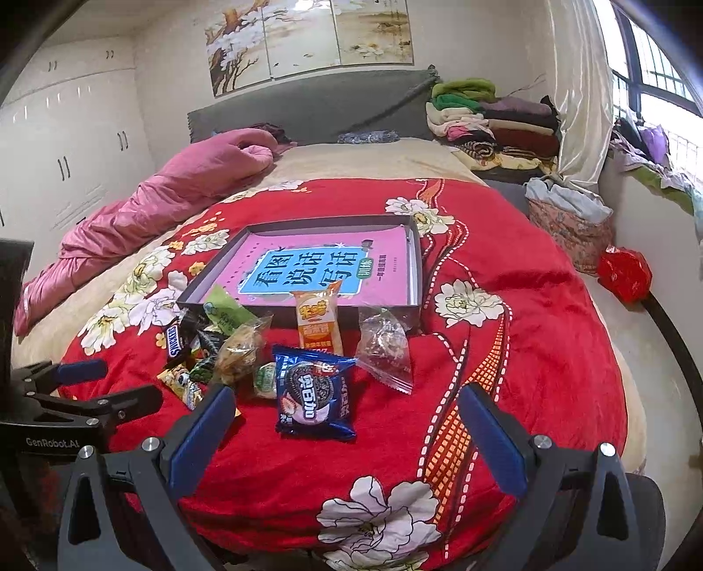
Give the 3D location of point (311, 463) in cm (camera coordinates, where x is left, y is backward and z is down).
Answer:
(2.9, -18.2, 12.0)

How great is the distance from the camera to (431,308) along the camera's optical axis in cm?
30.0

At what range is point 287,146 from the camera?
1784 mm

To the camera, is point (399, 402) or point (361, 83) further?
point (361, 83)

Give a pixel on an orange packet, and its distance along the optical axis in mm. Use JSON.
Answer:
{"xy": [317, 321], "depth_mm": 233}

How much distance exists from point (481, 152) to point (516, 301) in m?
1.483

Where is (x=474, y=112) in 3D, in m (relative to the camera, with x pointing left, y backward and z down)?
(-0.819, -1.276, -1.269)

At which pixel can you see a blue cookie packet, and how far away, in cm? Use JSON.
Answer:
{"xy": [314, 391], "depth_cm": 19.9}

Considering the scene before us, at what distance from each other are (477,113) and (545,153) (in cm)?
51.9

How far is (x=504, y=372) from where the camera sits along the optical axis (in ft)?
0.699

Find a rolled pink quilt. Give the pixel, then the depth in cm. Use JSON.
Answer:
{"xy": [154, 207], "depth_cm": 65.3}

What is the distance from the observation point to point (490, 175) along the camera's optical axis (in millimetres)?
1337

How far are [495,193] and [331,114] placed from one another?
1736 millimetres

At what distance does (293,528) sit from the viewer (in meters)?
0.160

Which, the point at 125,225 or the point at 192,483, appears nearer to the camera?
the point at 192,483

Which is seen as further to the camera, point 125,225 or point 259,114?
point 259,114

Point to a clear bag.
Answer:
[385,347]

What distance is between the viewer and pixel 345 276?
1.148ft

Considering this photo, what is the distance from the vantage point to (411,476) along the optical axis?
0.164 metres

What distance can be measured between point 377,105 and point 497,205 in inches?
68.86

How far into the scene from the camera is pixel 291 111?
171.2cm

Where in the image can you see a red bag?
[624, 272]
